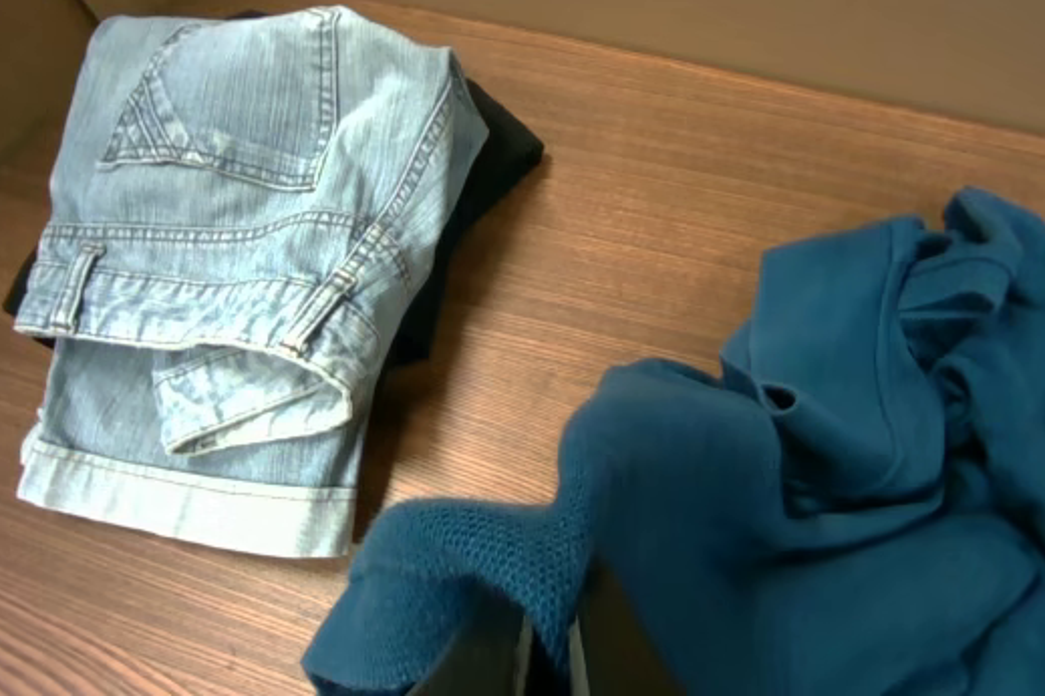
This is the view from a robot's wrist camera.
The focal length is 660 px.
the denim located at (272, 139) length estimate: 29.5 centimeters
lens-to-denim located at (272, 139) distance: 36.6 centimeters
